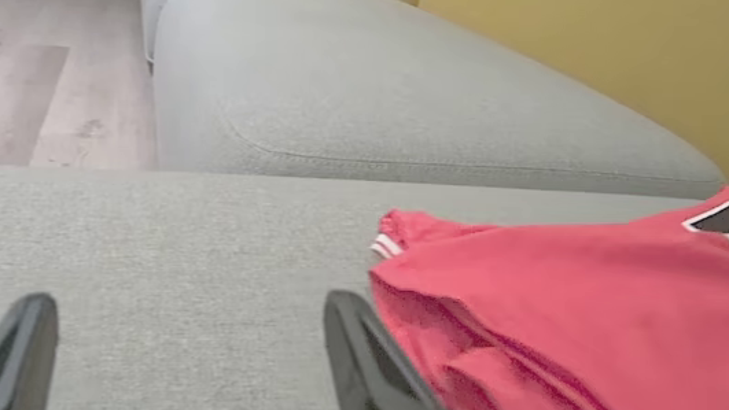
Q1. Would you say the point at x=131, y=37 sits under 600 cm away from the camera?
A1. yes

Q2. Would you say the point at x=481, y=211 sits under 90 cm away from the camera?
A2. yes

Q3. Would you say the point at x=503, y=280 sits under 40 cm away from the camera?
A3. yes

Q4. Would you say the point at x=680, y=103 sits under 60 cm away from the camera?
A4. no

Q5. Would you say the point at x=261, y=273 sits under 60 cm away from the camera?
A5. yes

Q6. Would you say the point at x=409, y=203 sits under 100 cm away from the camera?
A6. yes

